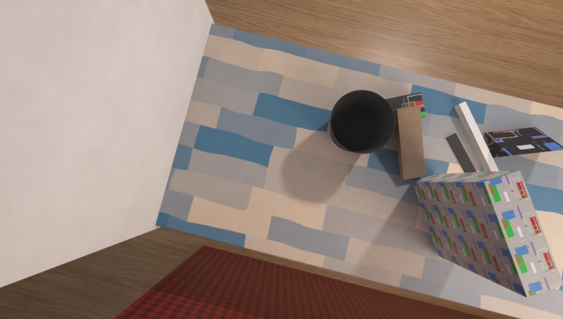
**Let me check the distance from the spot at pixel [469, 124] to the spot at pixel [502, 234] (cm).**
32.6 cm

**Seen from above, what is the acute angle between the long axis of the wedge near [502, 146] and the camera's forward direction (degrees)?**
83 deg

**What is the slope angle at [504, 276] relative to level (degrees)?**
90 deg

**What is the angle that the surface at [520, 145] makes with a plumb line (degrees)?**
43 deg

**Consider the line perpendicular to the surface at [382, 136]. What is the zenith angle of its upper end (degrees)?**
81 deg

